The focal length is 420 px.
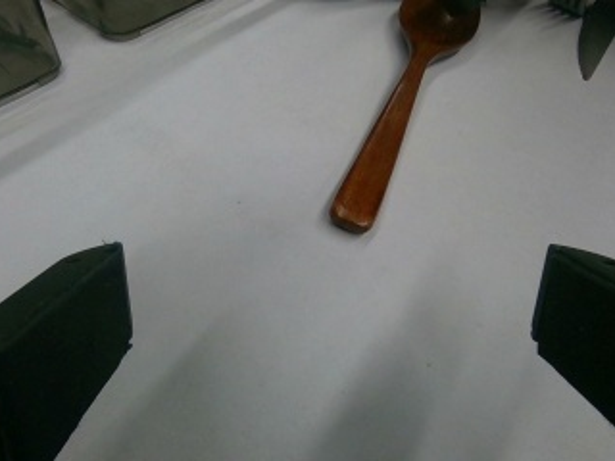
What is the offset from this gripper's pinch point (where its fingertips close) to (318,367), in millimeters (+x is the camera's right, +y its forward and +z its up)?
(-3, 7, -32)

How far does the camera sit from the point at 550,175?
18.3cm

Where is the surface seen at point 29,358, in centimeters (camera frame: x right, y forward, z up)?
(-3.6, 5.3, -1.7)

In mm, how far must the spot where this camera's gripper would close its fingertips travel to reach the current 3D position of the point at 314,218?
39

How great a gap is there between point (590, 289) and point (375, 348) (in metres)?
0.066

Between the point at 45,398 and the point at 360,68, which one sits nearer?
the point at 45,398

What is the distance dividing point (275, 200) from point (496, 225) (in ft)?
0.280

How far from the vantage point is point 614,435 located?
0.406 feet

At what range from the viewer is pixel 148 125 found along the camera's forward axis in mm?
163

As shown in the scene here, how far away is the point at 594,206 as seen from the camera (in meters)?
0.177

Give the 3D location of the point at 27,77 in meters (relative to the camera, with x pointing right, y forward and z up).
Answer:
(-0.110, 0.159, 0.060)

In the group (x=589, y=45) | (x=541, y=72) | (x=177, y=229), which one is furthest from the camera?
(x=589, y=45)

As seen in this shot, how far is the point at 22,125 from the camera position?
0.153 m

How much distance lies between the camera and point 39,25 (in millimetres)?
152

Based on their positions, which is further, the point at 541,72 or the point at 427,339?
the point at 541,72

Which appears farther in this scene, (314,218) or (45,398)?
(314,218)

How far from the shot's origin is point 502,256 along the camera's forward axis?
15.5 centimetres

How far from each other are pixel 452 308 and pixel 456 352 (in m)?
0.015

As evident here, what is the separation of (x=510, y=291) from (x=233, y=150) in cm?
11.3

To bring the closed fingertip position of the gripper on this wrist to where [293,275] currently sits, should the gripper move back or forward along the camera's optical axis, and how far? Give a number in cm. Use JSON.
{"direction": "forward", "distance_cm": 2.3}

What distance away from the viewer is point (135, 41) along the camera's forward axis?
0.626 ft

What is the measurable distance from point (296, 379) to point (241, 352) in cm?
1.8

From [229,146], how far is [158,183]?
0.104ft

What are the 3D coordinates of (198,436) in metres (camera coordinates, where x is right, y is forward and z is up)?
(-0.028, 0.106, -0.053)

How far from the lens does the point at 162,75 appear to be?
7.11 inches

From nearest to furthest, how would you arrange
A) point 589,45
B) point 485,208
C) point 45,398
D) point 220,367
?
point 45,398
point 220,367
point 485,208
point 589,45

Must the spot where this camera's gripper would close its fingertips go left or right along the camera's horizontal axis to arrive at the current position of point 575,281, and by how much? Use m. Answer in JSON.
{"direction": "right", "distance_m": 0.042}
